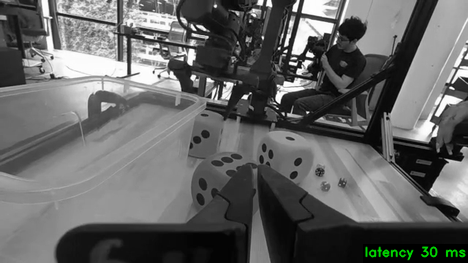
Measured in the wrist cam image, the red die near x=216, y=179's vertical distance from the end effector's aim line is 10 centimetres down.
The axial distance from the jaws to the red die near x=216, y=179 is 16 centimetres.
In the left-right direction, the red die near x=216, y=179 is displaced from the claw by 4 centimetres left.
